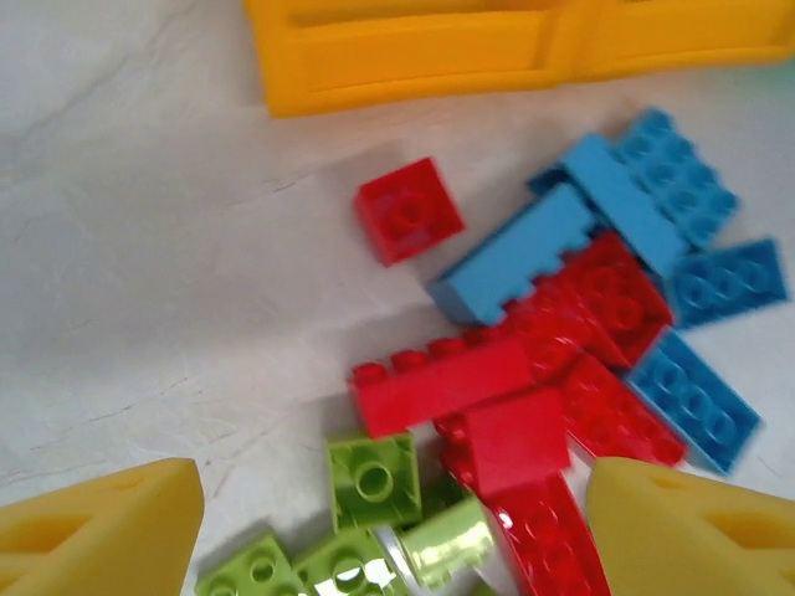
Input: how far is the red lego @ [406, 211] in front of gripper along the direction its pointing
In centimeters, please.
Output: About 11cm.
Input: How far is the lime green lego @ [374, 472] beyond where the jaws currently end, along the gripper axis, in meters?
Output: 0.06m forward.
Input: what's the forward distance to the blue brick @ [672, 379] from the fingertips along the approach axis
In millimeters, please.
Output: Estimated 103mm.
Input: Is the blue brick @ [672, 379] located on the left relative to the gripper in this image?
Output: No
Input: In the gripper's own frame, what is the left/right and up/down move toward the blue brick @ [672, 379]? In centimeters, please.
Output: Go 12cm right and 5cm down.
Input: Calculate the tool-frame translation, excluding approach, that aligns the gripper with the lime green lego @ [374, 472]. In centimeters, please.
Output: Go 1cm left and 6cm down.
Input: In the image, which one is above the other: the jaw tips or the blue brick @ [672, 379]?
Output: The blue brick @ [672, 379] appears above the jaw tips in the image.
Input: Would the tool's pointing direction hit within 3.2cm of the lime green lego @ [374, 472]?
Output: No
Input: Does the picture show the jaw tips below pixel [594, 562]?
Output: No.
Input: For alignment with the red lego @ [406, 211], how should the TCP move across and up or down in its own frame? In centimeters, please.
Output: You'd move 1cm right and 2cm up.
